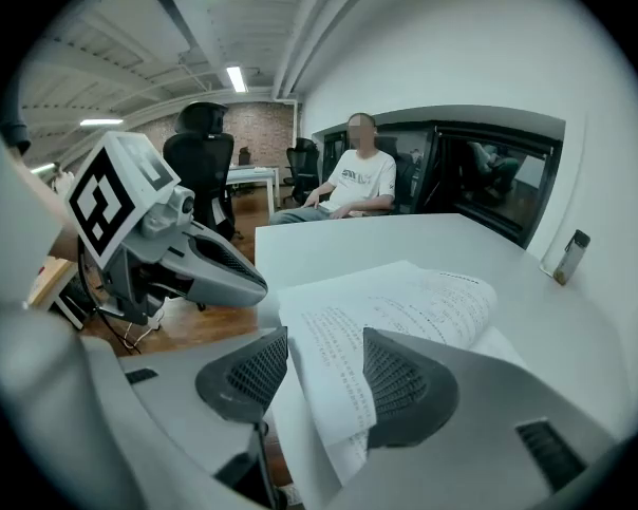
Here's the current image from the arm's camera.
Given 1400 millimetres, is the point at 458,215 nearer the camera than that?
yes
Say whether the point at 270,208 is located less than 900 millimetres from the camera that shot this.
no
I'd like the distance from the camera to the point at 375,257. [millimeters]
Roughly 310 millimetres.
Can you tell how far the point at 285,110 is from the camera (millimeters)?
About 3105 millimetres from the camera.
